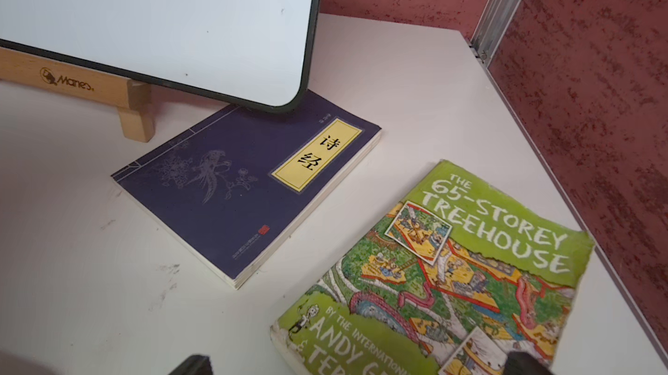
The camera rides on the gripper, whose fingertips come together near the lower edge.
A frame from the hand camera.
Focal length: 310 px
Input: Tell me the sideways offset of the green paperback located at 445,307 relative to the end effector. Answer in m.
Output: right: 0.054 m
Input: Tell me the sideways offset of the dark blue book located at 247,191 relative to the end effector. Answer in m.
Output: left: 0.084 m
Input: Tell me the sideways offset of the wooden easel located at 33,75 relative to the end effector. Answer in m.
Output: left: 0.227 m
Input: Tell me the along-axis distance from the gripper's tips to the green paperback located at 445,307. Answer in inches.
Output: about 3.1 in
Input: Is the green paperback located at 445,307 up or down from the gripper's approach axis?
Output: down
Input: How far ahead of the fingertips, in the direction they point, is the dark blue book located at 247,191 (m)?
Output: about 0.152 m
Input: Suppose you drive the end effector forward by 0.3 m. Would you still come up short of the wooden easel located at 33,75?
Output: no
